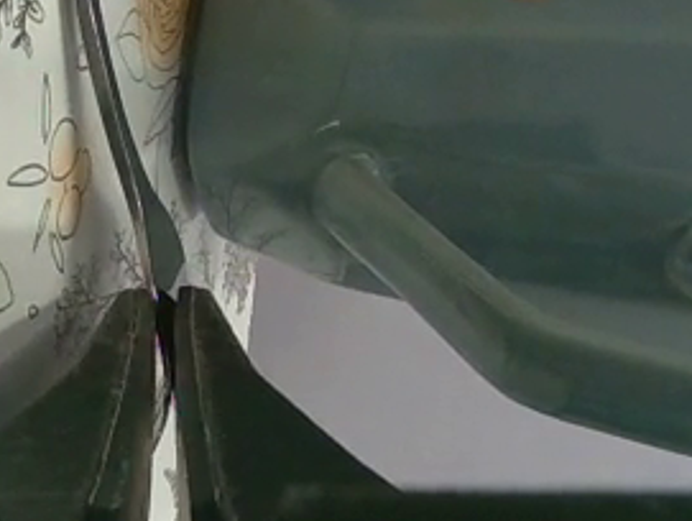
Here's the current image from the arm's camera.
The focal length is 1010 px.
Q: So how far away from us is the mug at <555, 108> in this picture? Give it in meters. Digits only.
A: 0.157
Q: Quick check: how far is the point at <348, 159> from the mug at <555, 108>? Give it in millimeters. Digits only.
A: 32
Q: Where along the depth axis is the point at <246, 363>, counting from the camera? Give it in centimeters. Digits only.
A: 11.2
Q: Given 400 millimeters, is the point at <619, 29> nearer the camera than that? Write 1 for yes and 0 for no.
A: 1
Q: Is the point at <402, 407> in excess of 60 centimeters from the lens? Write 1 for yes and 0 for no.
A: 0
